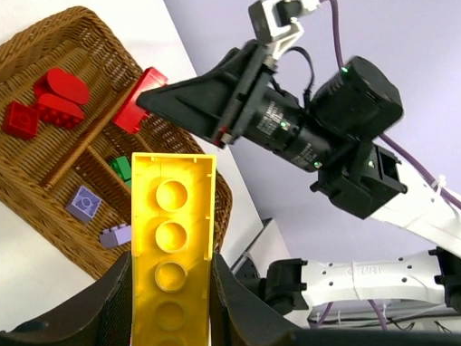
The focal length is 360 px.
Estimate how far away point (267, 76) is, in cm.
32.3
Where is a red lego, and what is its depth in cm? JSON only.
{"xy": [21, 118], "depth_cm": 40.4}
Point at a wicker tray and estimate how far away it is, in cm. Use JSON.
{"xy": [72, 41], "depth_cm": 51.1}
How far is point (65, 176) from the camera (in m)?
0.453
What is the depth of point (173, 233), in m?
0.139
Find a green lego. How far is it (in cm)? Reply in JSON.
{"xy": [120, 164], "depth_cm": 48.9}
